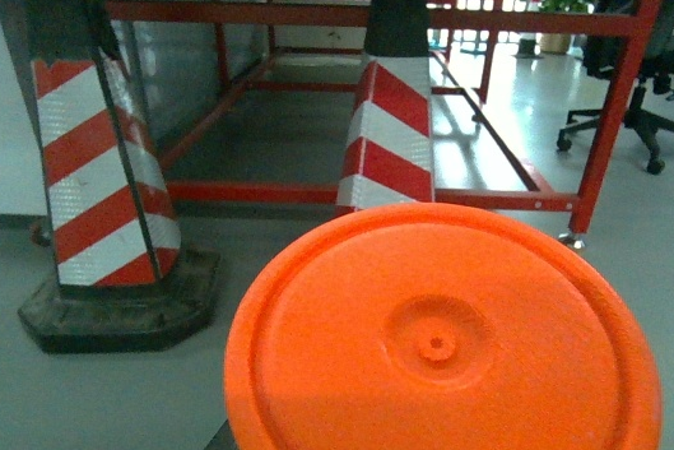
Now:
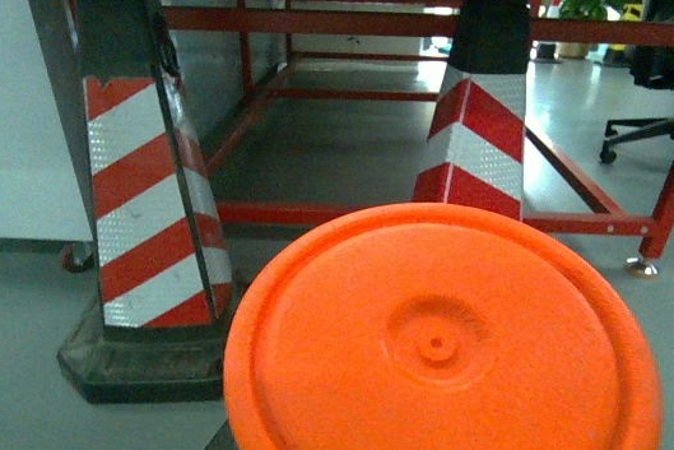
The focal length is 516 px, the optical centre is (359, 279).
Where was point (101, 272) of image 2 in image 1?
[54, 234]
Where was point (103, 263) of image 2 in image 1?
[56, 227]
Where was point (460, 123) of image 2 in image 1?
[370, 101]
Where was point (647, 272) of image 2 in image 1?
[577, 246]
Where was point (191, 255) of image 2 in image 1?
[135, 220]
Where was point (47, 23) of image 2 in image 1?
[9, 13]
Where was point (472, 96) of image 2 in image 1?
[379, 77]
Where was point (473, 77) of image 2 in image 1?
[379, 60]
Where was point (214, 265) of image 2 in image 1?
[158, 231]
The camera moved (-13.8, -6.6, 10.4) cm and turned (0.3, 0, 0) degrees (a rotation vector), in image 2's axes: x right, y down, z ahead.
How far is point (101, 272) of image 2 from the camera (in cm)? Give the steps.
In image 1: (54, 234)
Lens distortion: small
With the camera's turn undone = (54, 234) rotated by (-0.3, 0, 0) degrees = (54, 237)
Shift in x = 54 - 101 = -47 px
Pixels from centre = 54 - 359 = -305 px
Depth = (focal length × move right - pixels from centre × move ahead) / shift = (516 × (-13.8) - (-305) × 10.4) / (-47) = (-7120.8 - (-3172)) / (-47) = -3948.8 / (-47) = 84.0 cm
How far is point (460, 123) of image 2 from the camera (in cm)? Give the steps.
In image 1: (370, 101)
Lens distortion: small
With the camera's turn undone = (370, 101) rotated by (-0.3, 0, 0) degrees = (370, 104)
Shift in x = 370 - 460 = -90 px
Pixels from centre = 370 - 359 = 11 px
Depth = (focal length × move right - pixels from centre × move ahead) / shift = (516 × (-13.8) - 11 × 10.4) / (-90) = (-7120.8 - 114.4) / (-90) = -7235.2 / (-90) = 80.4 cm
